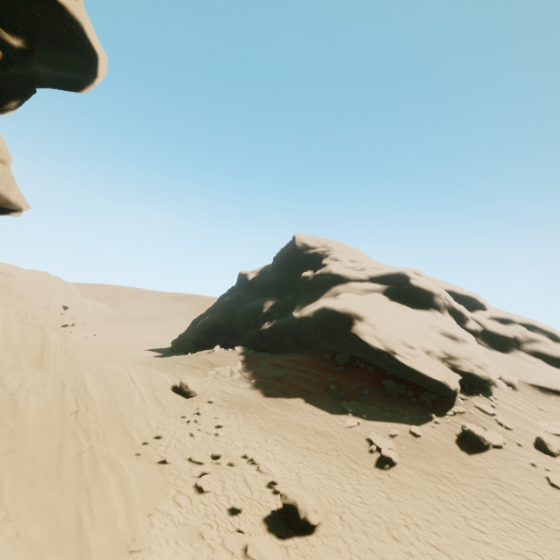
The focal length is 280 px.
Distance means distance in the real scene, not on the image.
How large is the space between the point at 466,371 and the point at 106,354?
126 ft

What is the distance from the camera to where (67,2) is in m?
6.19

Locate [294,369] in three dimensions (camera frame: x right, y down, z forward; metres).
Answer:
(1.24, 7.72, 24.11)

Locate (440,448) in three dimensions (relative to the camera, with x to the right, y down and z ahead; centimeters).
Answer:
(839, 880, 1463)

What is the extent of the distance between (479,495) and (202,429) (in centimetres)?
1313

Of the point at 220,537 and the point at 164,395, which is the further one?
the point at 164,395

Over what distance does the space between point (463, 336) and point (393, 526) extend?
18.2 m

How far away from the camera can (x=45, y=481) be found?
24.6ft

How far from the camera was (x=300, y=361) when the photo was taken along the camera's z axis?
25234 millimetres

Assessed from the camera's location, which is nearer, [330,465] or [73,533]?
[73,533]

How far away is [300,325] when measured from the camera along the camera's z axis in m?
30.1

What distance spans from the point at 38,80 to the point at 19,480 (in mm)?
10158

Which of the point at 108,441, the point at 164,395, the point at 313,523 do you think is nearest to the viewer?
the point at 313,523

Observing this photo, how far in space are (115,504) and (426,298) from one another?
95.6 feet

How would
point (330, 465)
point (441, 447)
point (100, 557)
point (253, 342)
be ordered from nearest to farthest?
point (100, 557) → point (330, 465) → point (441, 447) → point (253, 342)

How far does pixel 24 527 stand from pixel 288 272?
123 ft

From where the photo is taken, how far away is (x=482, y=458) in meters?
14.2

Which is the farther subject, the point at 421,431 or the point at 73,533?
the point at 421,431

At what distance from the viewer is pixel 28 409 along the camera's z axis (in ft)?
28.3

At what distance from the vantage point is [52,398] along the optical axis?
9.80m

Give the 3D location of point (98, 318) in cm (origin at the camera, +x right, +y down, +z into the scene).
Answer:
(-5115, 1097, 7888)

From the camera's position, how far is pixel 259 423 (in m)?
17.0

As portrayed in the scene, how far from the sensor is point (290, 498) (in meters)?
9.32
